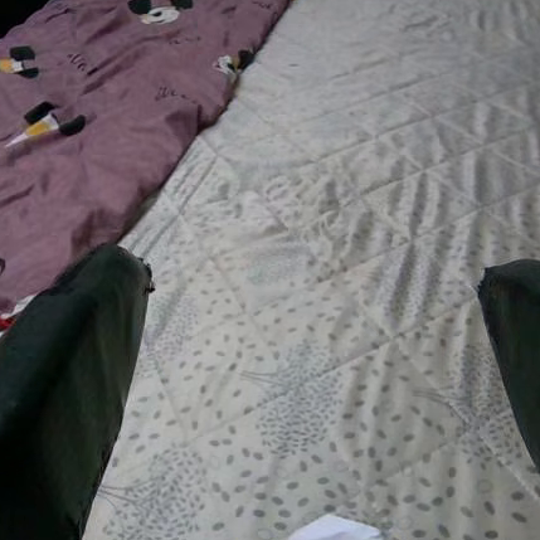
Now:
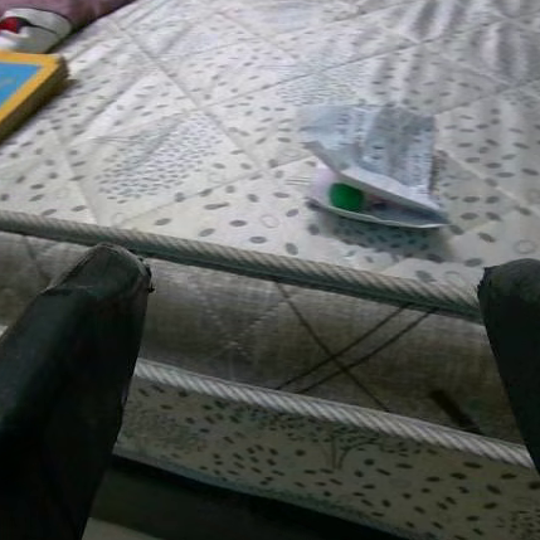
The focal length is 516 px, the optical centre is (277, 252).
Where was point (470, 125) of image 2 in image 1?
[426, 499]
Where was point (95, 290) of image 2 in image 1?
on the gripper
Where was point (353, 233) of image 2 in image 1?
out of view
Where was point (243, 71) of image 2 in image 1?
[228, 379]
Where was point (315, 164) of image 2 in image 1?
out of view
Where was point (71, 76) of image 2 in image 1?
hidden
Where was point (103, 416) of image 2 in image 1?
on the gripper
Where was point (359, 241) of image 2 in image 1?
out of view
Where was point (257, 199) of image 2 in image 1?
out of view
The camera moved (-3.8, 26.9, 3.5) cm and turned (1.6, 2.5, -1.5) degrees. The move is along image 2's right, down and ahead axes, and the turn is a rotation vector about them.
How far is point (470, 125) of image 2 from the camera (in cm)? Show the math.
Match in image 1: (426, 499)
Lens distortion: small
With the camera's turn undone = (426, 499) rotated by (-1.6, -2.5, 1.5) degrees = (397, 518)
Disparity in y = 518 - 125 = 393 px
Pixels from centre = 518 - 252 = 266 px
Depth = (focal length * move down - pixels from centre * move ahead) / disparity = (516 * 26.9 - 266 * 3.5) / 393 = (13880.4 - 931) / 393 = 12949.4 / 393 = 33.0 cm
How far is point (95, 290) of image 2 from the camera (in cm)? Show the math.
Match in image 1: it moves with the camera, so can't triangulate
Depth: about 7.7 cm
